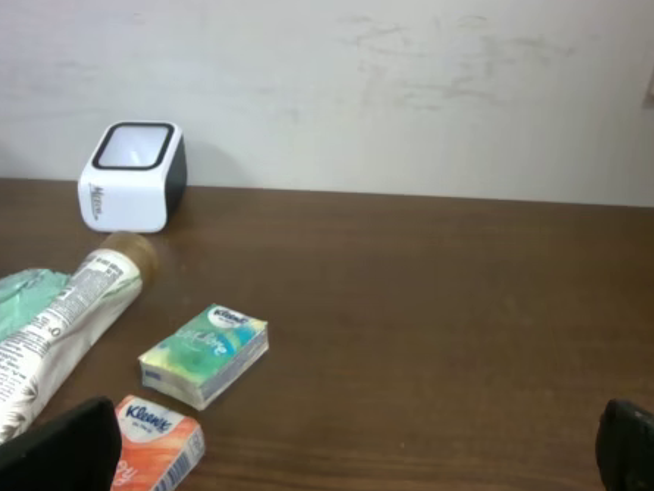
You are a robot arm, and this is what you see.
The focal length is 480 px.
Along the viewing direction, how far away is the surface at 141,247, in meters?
About 0.391 meters

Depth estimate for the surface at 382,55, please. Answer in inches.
About 21.6 inches

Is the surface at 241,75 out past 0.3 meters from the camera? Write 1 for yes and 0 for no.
1

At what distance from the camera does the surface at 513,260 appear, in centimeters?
About 48.2 centimeters

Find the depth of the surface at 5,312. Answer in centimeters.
About 33.8 centimeters

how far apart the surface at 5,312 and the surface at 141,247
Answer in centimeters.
About 10.1 centimeters

